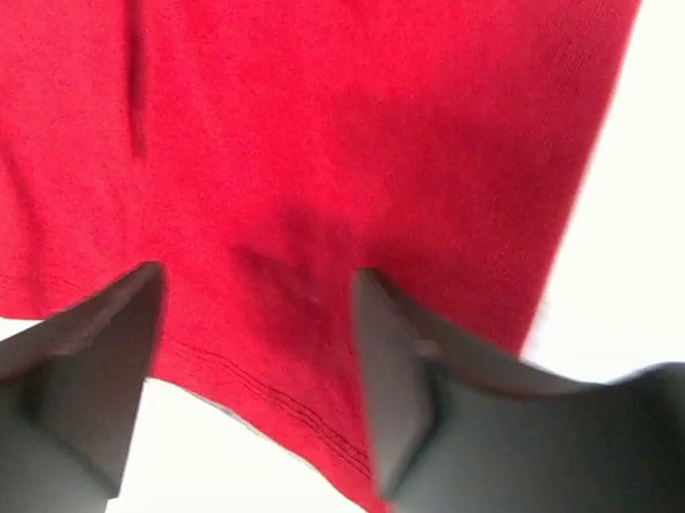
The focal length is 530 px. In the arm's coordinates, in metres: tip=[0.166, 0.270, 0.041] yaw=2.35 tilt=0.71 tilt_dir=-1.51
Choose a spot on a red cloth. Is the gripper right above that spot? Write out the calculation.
Red cloth: pixel (271, 95)
Spot straight below the gripper: (305, 245)
Gap right in the image ≈ -0.012 m
Gap up in the image ≈ 0.047 m
Image right, in the arm's axes = (cos(yaw), sin(yaw)) = (cos(2.35), sin(2.35)) = (-0.703, 0.711)
Image up, in the arm's axes = (-sin(yaw), cos(yaw)) = (-0.711, -0.703)
Move = gap right × image right + gap up × image up = -0.012 × (-0.703, 0.711) + 0.047 × (-0.711, -0.703) = (-0.025, -0.042) m
Goal = tip + move = (0.166, 0.270) + (-0.025, -0.042) = (0.141, 0.228) m
Length of the move = √((-0.025)² + (-0.042)²) = 0.049 m
Lined up (within 0.02 m)? 0.049 ≥ 0.02, so no
